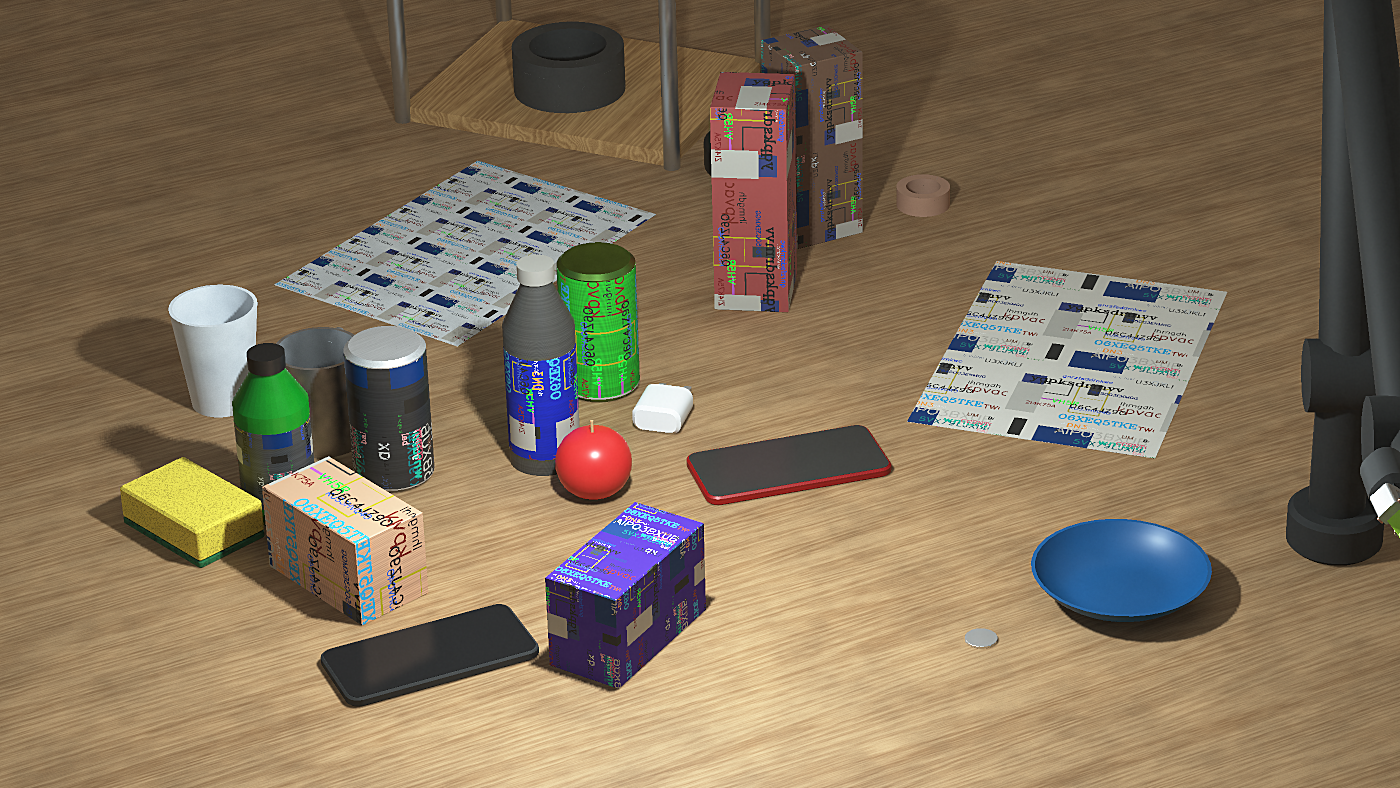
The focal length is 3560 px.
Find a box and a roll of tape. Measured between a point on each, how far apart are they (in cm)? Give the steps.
Box: pixel (824, 130), depth ≈ 318.7 cm
Roll of tape: pixel (923, 195), depth ≈ 327.9 cm
Gap in the image plane ≈ 10.8 cm
Depth gap = 327.9 - 318.7 = 9.2 cm
Total distance = √(gap in the image plane² + depth gap²) = √(10.8² + 9.2²) = 14.2 cm
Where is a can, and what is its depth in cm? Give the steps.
Pixel: (389, 407)
Edge pixels: (348, 412), (429, 405)
Size in the image = √((429 - 348)² + (412 - 405)²) = 81 px
Actual size ≈ 6.5 cm
Depth = focal length · actual size / size in the image = 3560 · 6.5 / 81 = 285.7 cm
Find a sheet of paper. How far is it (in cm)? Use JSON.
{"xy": [459, 251], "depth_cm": 324.5}
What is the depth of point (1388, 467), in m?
2.23
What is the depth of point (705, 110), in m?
3.46
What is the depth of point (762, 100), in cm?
304.8
